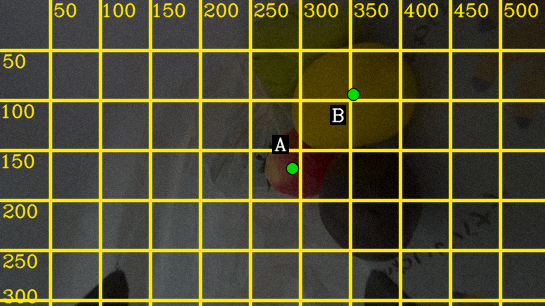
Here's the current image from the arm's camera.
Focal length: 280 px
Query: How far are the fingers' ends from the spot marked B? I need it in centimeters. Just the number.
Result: 11.5
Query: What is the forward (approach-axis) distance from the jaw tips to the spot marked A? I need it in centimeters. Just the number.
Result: 9.9
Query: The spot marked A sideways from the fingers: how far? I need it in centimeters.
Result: right: 3.5
